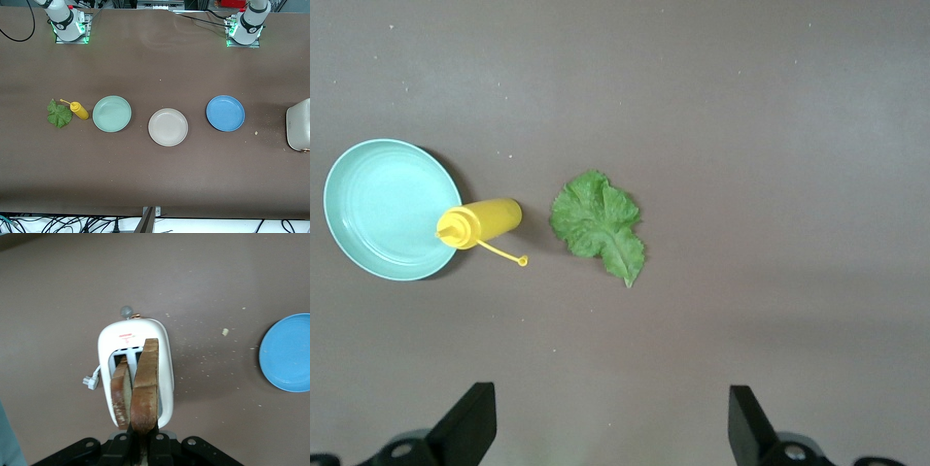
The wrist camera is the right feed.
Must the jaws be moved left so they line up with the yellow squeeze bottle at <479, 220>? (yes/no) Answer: Yes
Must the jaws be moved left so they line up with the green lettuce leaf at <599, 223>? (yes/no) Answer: Yes
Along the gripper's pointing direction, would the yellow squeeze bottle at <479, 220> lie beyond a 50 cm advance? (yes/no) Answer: No
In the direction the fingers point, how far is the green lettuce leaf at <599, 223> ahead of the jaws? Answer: 40.0 cm
